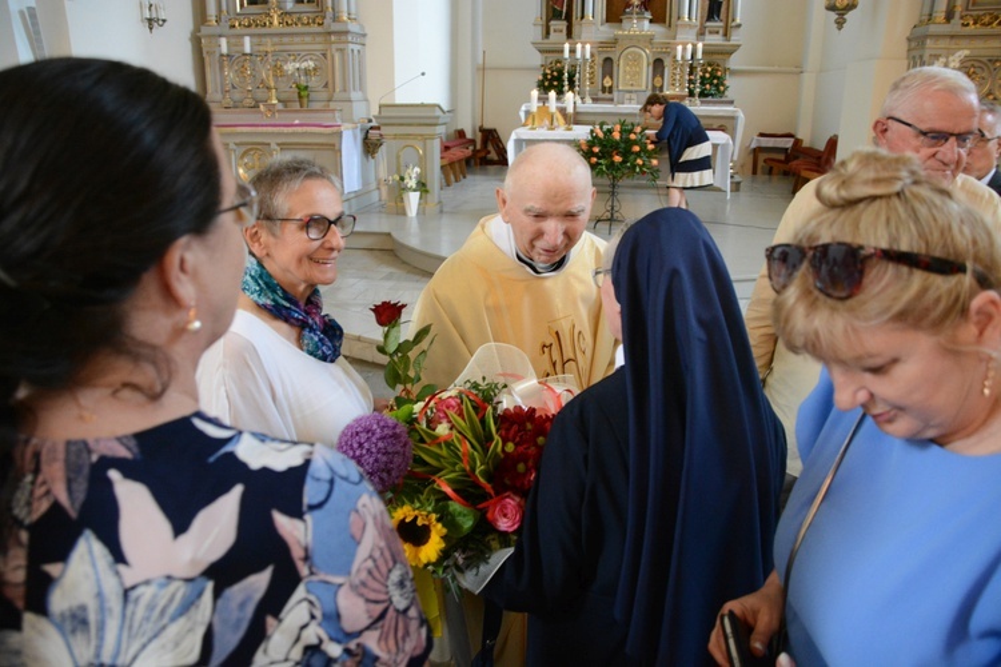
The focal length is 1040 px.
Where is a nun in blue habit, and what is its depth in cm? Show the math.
Pixel: (651, 468)
Endpoints: (603, 664), (704, 228)
Span in the image = sqrt((704 - 603)**2 + (664 - 228)**2) = 448 px
Physical span ~ 72.0 cm
Distance from the camera = focal length * physical span / span in the image = 1040 * 72.0 / 448 = 167.1 cm
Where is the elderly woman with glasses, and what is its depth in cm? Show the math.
Pixel: (287, 318)
Endpoints: (279, 435), (300, 158)
Span in the image = sqrt((300 - 279)**2 + (435 - 158)**2) = 278 px
Physical span ~ 56.5 cm
Distance from the camera = focal length * physical span / span in the image = 1040 * 56.5 / 278 = 211.4 cm
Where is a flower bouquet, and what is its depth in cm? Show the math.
Pixel: (463, 459)
Endpoints: (407, 558), (522, 352)
Span in the image = sqrt((522 - 407)**2 + (558 - 352)**2) = 236 px
Physical span ~ 42.7 cm
Distance from the camera = focal length * physical span / span in the image = 1040 * 42.7 / 236 = 188.2 cm
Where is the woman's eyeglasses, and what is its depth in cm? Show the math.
Pixel: (322, 224)
Endpoints: (264, 219), (354, 227)
Span in the image = sqrt((354 - 264)**2 + (227 - 219)**2) = 90 px
Physical span ~ 18.4 cm
Distance from the camera = focal length * physical span / span in the image = 1040 * 18.4 / 90 = 212.6 cm
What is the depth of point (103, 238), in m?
1.13
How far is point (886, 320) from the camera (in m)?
1.37
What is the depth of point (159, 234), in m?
1.16
